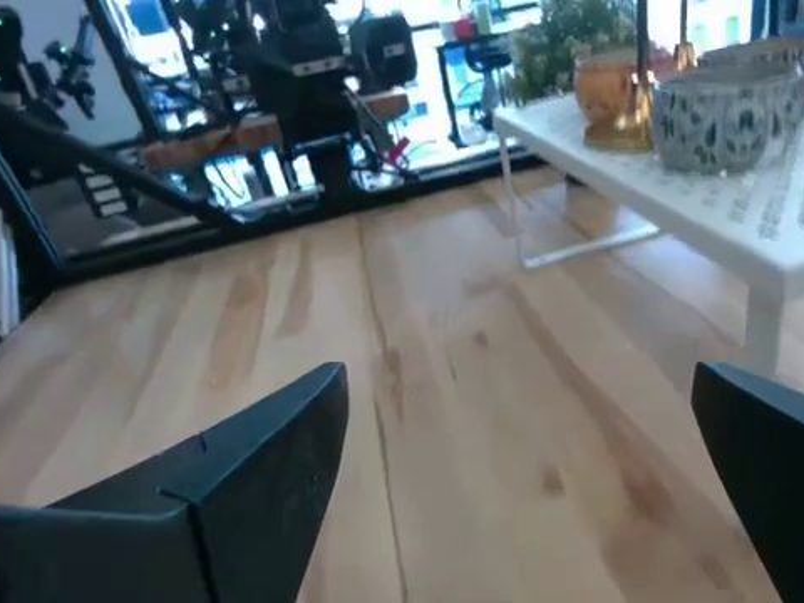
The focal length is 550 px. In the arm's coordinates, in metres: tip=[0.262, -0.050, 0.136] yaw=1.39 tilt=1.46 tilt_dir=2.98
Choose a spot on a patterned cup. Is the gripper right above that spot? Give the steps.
Patterned cup: at (729, 109)
Where the gripper would land: below the image
Error right in the image ≈ 0.091 m
Error up in the image ≈ 0.134 m
Image right, in the arm's axes = (cos(yaw), sin(yaw)) = (cos(1.39), sin(1.39)) = (0.180, 0.984)
Image up, in the arm's axes = (-sin(yaw), cos(yaw)) = (-0.984, 0.180)
Move = error right · image right + error up · image up = 0.091 · (0.180, 0.984) + 0.134 · (-0.984, 0.180) = (-0.115, 0.114) m
New position = tip + move = (0.262, -0.050) + (-0.115, 0.114) = (0.147, 0.064) m
Distance to move = √((-0.115)² + 0.114²) = 0.162 m
Lined up (within 0.02 m)? 0.162 ≥ 0.02, so no
